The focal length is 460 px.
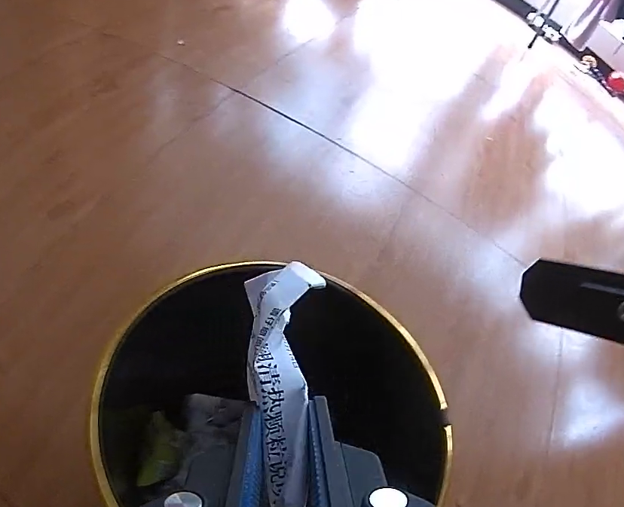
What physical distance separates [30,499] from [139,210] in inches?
17.12

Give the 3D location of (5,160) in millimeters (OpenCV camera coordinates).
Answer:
(-494, -166, 632)

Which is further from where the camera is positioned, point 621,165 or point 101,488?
point 621,165

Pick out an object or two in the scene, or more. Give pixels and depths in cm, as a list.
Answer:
- twisted white printed wrapper [282,413]: 11.6 cm

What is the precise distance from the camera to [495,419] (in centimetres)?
65.4

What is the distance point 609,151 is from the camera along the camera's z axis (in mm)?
1611

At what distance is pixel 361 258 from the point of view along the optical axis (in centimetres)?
74.9

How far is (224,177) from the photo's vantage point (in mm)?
757

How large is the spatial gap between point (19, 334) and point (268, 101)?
2.177 ft

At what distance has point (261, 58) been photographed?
103.1 cm

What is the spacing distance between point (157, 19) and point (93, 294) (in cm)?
80.5

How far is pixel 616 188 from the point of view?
1.406 m

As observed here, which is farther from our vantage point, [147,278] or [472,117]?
[472,117]

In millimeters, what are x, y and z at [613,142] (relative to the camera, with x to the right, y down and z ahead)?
(1337, -523, 1713)

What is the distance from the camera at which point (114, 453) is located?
26.8 centimetres

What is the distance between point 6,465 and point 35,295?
22.6 centimetres

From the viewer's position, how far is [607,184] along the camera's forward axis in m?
1.382

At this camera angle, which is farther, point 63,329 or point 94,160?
point 94,160
